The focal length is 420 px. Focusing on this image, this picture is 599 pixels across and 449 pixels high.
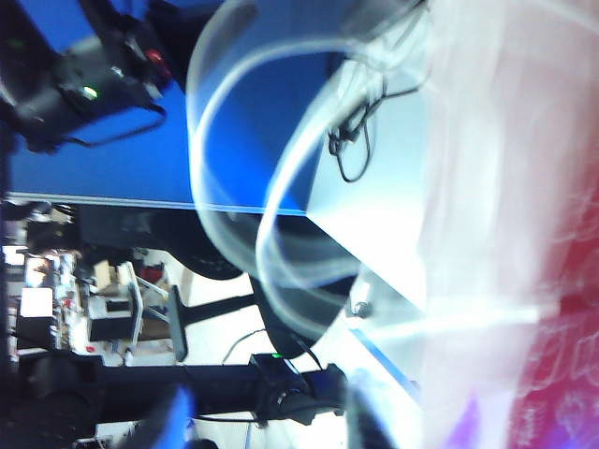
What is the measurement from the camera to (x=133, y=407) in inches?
17.90

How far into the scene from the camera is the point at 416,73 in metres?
0.53

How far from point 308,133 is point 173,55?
0.37m

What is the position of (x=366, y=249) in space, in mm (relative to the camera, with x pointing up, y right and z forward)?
(-37, 87, 602)

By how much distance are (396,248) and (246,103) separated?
0.29m

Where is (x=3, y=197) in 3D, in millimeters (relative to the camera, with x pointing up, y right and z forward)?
(20, -238, 336)

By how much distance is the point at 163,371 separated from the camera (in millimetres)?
487

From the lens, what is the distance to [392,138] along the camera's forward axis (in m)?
0.56

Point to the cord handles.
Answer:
[197,168]

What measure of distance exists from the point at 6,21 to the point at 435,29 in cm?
41.1

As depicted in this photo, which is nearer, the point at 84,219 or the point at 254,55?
the point at 254,55

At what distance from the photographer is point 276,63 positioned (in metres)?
0.60

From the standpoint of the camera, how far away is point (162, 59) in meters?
0.31

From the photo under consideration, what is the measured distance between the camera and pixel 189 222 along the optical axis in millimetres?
1367

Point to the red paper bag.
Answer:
(571, 374)

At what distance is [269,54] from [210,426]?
10.863ft

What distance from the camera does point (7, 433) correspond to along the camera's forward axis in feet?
1.23

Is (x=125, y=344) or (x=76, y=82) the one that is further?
(x=125, y=344)

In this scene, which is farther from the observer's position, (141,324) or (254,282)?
(141,324)
